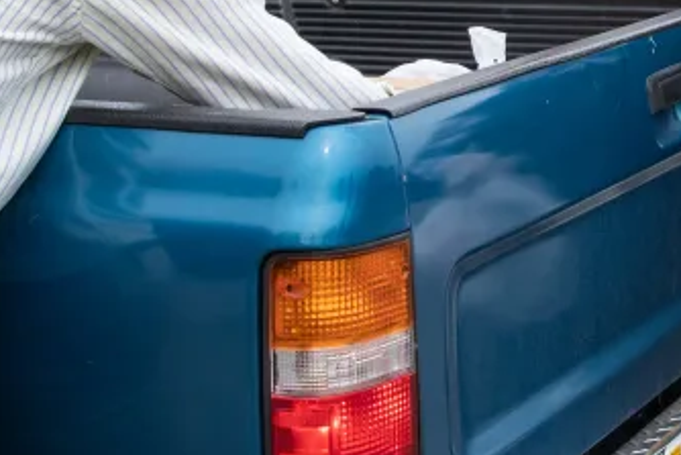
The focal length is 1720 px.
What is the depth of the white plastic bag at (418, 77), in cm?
282.8
